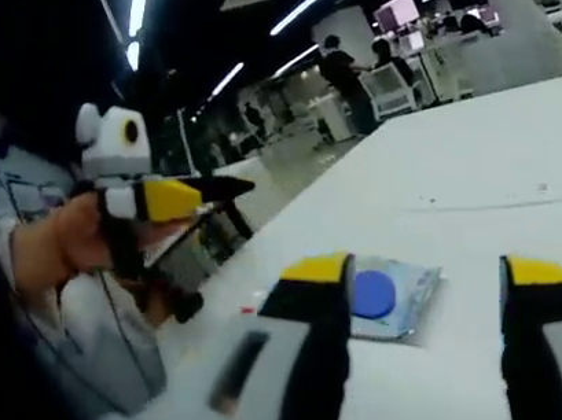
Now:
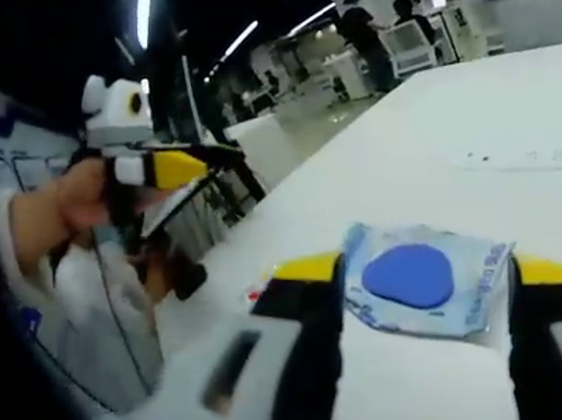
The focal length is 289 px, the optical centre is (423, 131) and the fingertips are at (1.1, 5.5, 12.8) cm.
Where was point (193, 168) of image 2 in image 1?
[187, 198]
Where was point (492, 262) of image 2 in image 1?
[422, 283]
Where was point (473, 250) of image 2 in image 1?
[410, 274]
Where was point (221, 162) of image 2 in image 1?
[216, 198]
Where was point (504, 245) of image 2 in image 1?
[432, 270]
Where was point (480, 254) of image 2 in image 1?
[414, 277]
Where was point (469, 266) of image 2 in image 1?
[406, 286]
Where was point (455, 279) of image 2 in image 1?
[396, 296]
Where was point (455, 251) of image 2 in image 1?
[398, 275]
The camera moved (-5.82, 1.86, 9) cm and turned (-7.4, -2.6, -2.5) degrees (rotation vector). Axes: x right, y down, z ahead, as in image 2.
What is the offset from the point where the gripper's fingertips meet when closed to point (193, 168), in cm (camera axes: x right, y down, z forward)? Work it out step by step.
Same point in image 1: (187, 198)
Lens distortion: too large to triangulate
Estimated depth: about 16.4 cm
Right of the camera: about -17.2 cm
Down from the camera: about 2.7 cm
Offset = (right, down, depth) - fingertips = (-17.2, 2.7, 16.4) - (1.1, 5.5, 12.8) = (-18.3, -2.8, 3.6) cm
Is that point where the fingertips would close? no
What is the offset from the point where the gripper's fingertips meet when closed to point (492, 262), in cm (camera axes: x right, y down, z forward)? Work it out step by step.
Same point in image 1: (422, 283)
Lens distortion: too large to triangulate
Estimated depth: about 24.7 cm
Right of the camera: about 6.5 cm
Down from the camera: about 12.4 cm
Offset = (right, down, depth) - fingertips = (6.5, 12.4, 24.7) - (1.1, 5.5, 12.8) = (5.4, 6.9, 11.9) cm
Is that point where the fingertips would close? no
